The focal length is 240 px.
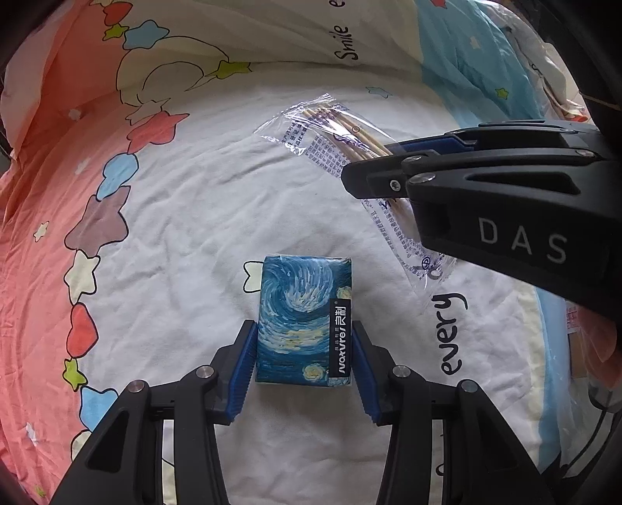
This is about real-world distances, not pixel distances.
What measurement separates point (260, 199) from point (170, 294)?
96 mm

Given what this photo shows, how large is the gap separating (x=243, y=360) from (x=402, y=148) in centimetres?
12.4

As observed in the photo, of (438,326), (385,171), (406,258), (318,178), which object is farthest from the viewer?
(318,178)

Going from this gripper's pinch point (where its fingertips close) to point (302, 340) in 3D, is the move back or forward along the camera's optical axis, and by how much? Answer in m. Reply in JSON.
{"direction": "back", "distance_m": 0.025}

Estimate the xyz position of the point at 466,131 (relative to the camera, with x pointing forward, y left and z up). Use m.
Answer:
(0.083, -0.081, 0.066)

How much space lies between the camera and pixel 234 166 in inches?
7.25

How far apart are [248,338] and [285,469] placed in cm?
10.1

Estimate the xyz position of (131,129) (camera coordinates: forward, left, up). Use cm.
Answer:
(20.8, 21.4, 17.0)

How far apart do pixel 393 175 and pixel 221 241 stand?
0.123 metres

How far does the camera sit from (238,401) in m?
0.073

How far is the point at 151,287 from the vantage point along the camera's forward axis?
148 millimetres

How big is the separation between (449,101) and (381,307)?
13.92 inches

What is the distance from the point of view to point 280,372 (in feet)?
0.335

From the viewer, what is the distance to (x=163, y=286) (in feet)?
0.489

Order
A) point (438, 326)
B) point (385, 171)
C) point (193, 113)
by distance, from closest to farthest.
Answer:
point (385, 171), point (438, 326), point (193, 113)

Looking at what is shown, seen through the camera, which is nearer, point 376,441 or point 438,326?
point 376,441

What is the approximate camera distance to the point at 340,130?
4.34 inches

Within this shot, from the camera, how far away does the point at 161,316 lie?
14.2 cm

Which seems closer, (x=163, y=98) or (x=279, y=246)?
(x=279, y=246)

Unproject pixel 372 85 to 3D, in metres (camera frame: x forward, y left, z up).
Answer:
(0.246, -0.095, 0.242)

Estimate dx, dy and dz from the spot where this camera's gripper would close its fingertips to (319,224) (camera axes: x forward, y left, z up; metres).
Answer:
(0.039, -0.013, 0.064)

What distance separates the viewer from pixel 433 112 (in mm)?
239

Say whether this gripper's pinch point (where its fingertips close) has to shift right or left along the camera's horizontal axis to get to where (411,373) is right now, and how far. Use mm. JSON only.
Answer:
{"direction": "right", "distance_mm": 40}

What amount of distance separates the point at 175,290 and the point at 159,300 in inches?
0.61

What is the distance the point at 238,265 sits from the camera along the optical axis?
0.156m

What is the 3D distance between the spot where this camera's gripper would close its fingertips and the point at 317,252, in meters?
0.055

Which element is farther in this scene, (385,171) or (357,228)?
(357,228)
